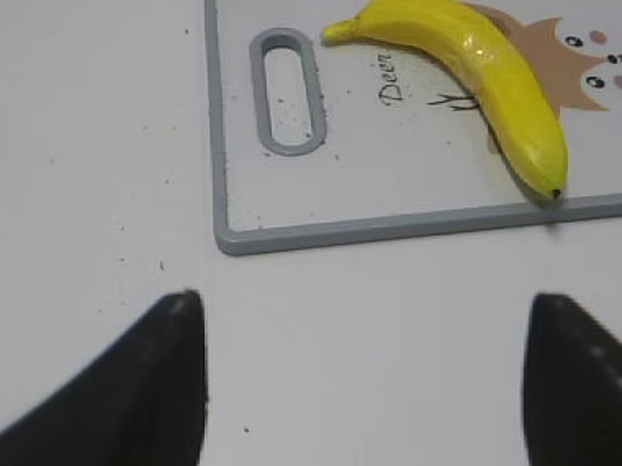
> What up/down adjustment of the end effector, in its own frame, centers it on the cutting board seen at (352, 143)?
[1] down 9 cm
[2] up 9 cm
[1] down 9 cm
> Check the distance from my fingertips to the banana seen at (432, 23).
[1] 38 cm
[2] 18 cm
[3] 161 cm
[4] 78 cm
[1] 38 cm
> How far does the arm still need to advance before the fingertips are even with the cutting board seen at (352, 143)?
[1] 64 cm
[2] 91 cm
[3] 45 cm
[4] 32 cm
[4] 32 cm
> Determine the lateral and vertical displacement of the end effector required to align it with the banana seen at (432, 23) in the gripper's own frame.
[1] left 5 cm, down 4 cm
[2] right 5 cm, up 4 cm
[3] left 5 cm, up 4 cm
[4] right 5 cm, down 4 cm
[4] right 5 cm, down 4 cm
